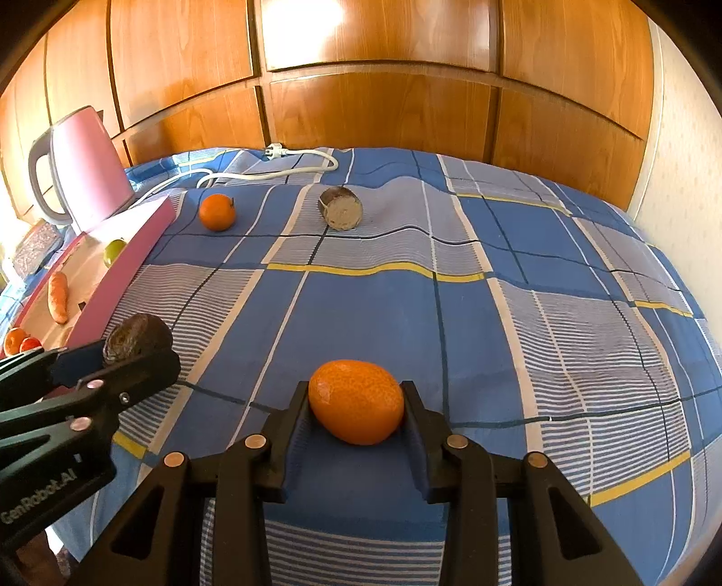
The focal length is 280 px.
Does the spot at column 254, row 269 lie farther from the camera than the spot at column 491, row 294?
Yep

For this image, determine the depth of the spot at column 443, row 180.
I'd estimate 11.9 in.

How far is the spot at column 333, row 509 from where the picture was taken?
Its depth is about 3.5 in.

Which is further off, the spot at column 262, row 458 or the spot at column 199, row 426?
I'd go with the spot at column 199, row 426.

